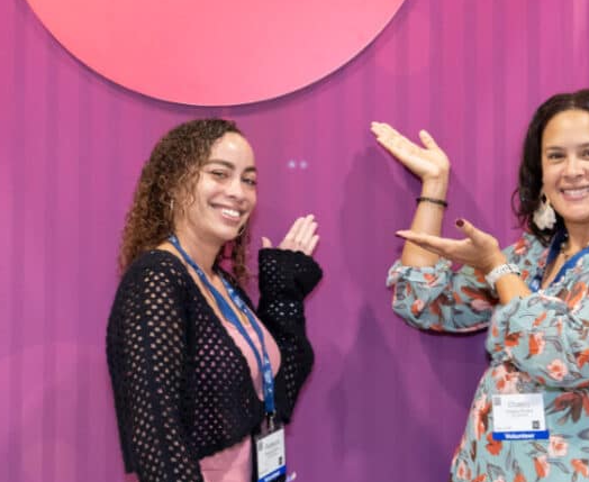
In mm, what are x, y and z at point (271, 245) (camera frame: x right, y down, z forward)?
(-61, 11, 2787)

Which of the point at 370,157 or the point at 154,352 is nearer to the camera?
the point at 154,352

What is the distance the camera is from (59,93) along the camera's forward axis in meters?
2.84

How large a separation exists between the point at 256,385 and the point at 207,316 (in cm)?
22

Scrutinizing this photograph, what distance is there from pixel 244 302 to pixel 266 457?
37 centimetres

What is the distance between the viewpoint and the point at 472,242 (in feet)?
7.56

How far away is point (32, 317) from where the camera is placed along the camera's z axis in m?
2.86

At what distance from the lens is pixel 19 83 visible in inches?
112

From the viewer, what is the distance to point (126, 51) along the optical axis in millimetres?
2797

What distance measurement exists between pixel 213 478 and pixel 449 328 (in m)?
0.79

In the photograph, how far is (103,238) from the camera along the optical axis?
2.85 metres

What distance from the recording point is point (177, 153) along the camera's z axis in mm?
2330

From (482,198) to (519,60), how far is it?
1.25 ft

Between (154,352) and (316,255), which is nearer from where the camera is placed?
(154,352)

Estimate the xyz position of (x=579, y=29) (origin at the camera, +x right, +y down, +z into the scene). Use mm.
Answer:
(754, -559, 2755)

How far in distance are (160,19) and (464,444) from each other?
1344mm

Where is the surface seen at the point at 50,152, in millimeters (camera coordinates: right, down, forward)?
(-664, -241, 2848)

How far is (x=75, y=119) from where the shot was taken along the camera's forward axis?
2.84 meters

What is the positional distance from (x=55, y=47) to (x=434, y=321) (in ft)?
4.11

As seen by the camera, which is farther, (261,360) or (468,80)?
(468,80)

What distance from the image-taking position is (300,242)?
8.83 ft
